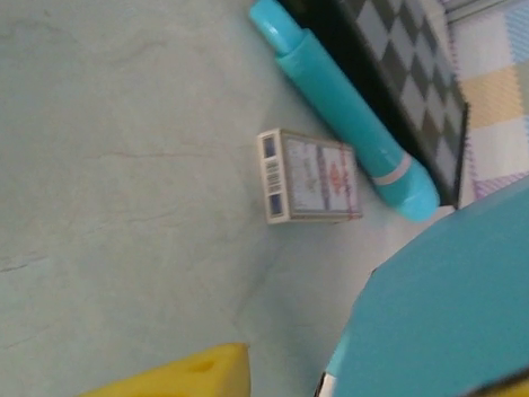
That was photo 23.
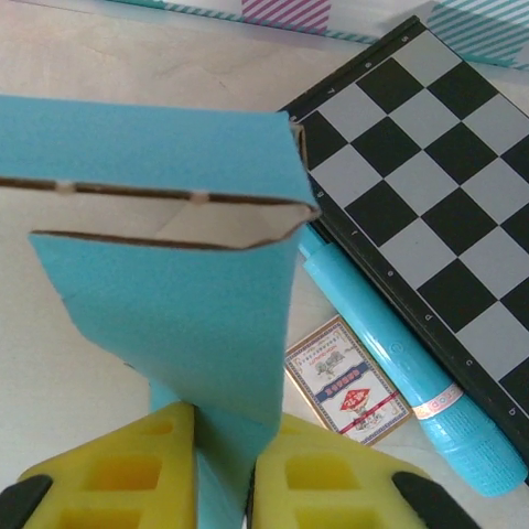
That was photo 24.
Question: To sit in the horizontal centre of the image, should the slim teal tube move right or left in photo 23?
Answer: left

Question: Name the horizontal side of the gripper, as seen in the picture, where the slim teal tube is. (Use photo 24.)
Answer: right

